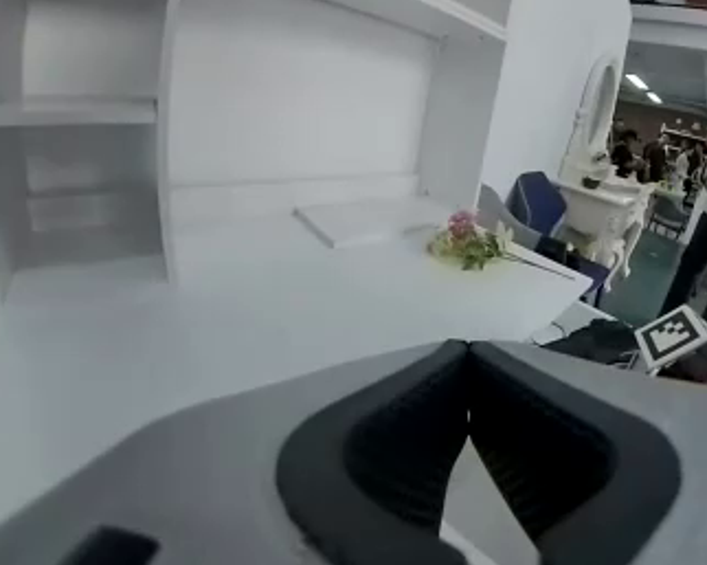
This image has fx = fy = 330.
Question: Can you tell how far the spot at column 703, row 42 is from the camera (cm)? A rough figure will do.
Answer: Around 157 cm.

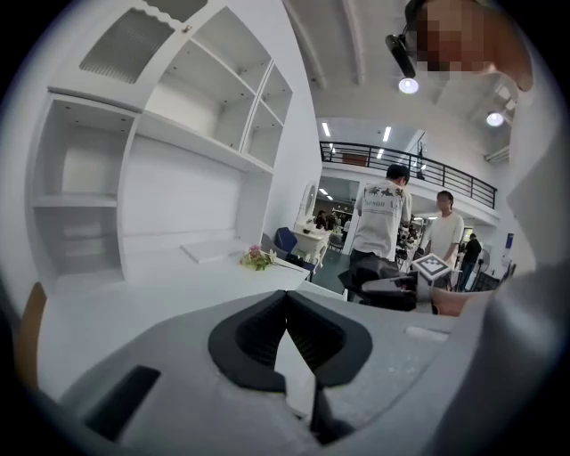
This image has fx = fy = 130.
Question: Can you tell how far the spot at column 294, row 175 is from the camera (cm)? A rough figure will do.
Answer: Around 161 cm.

